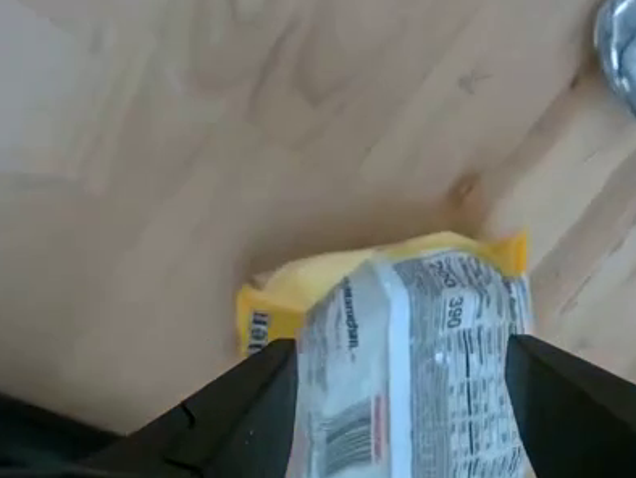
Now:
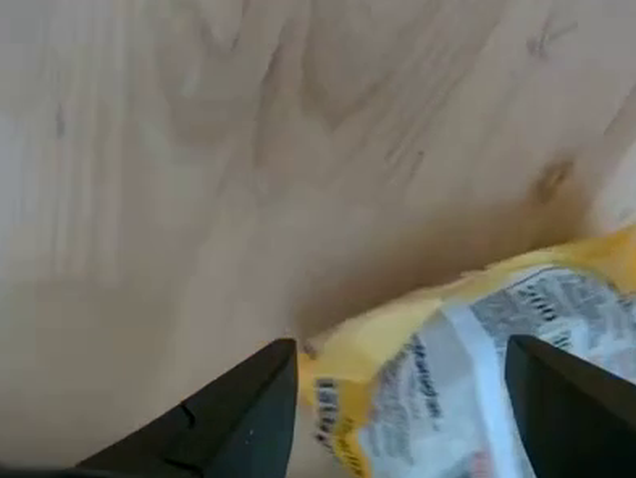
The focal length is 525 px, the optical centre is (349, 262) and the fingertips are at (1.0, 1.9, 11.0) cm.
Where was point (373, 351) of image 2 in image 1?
[309, 287]
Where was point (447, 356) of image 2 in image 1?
[371, 299]
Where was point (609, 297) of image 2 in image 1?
[495, 277]
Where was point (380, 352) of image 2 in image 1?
[314, 291]
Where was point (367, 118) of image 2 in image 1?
[337, 104]
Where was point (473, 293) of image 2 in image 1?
[396, 255]
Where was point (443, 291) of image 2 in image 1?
[372, 250]
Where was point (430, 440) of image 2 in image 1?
[344, 370]
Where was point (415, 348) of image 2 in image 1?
[345, 288]
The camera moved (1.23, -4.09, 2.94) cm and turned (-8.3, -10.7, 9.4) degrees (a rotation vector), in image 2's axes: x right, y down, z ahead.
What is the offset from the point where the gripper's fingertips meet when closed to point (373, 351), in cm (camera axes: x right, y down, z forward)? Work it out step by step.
Same point in image 1: (309, 287)
Lens distortion: small
Corrected for the turn = (309, 287) rotated by (8.3, 10.7, -9.4) degrees = (405, 209)
Disparity in y = 209 - 351 = -142 px
Pixels from centre = 209 - 262 = -53 px
Depth = (focal length · move down - pixels from centre · move ahead) / disparity = (525 · (-4.09) - (-53) · 2.94) / (-142) = (-2147.25 - (-155.82)) / (-142) = -1991.43 / (-142) = 14.0 cm
Right of the camera = (x - centre x) · depth / focal length = (373 - 349) · 14.0 / 525 = 0.6 cm
Down from the camera = (y - centre y) · depth / focal length = (351 - 262) · 14.0 / 525 = 2.4 cm
Offset = (right, down, depth) - fingertips = (0.6, 2.4, 14.0) - (1.0, 1.9, 11.0) = (-0.4, 0.5, 3.0) cm
Between the fingers? no
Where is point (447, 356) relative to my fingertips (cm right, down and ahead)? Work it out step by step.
Same point in image 1: (371, 299)
Lens distortion: small
Corrected for the turn = (371, 299) rotated by (8.3, 10.7, -9.4) degrees = (471, 210)
Disparity in y = 210 - 356 = -146 px
Pixels from centre = 210 - 262 = -52 px
Depth = (focal length · move down - pixels from centre · move ahead) / disparity = (525 · (-4.09) - (-52) · 2.94) / (-146) = (-2147.25 - (-152.88)) / (-146) = -1994.37 / (-146) = 13.7 cm
Right of the camera = (x - centre x) · depth / focal length = (447 - 349) · 13.7 / 525 = 2.6 cm
Down from the camera = (y - centre y) · depth / focal length = (356 - 262) · 13.7 / 525 = 2.5 cm
Offset = (right, down, depth) - fingertips = (2.6, 2.5, 13.7) - (1.0, 1.9, 11.0) = (1.6, 0.6, 2.7) cm
Between the fingers? no
